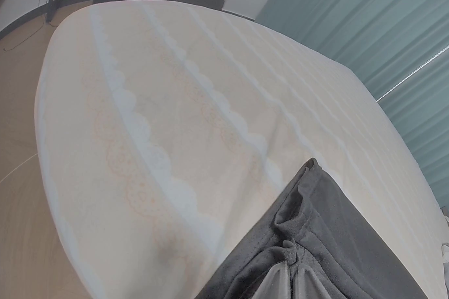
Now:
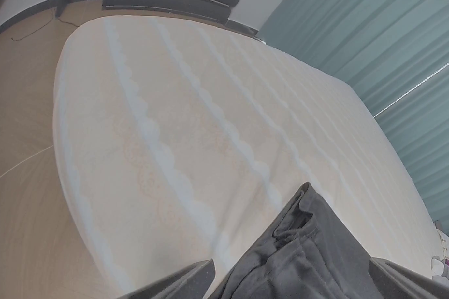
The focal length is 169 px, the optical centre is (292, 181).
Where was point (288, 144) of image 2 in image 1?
[289, 118]
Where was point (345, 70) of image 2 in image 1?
[345, 54]
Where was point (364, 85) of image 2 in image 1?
[367, 69]
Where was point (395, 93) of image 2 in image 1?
[397, 77]
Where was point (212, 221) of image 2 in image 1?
[194, 203]
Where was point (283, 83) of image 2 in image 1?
[280, 60]
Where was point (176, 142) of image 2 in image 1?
[154, 113]
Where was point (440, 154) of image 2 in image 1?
[445, 138]
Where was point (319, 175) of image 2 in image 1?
[325, 153]
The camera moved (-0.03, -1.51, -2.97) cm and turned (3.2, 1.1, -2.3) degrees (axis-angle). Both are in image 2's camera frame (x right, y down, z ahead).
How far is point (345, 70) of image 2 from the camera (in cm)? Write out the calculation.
In image 1: (345, 54)
Lens distortion: too large to triangulate
Depth ≈ 143.5 cm
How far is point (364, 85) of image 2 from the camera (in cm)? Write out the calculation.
In image 1: (367, 69)
Lens distortion: too large to triangulate
Depth ≈ 139.8 cm
